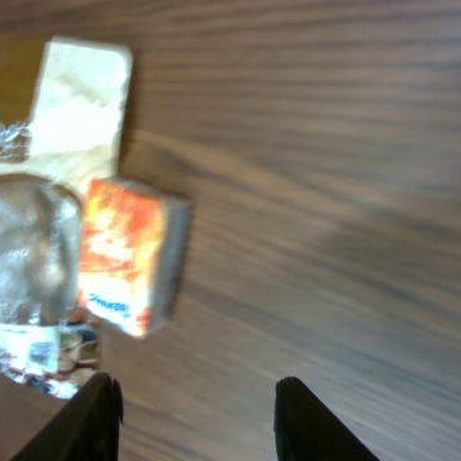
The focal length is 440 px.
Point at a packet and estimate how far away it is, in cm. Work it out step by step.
Location: (135, 217)
Opposite edges: (115, 324), (143, 185)
Apparent size = sqrt((143 - 115)^2 + (324 - 185)^2) = 142 px
Physical size ≈ 7.4 cm
Distance from the camera = focal length * physical size / apparent size = 440 * 7.4 / 142 = 22.9 cm
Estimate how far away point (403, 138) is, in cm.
17.1
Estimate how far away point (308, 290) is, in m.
0.204
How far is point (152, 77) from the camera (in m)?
0.225
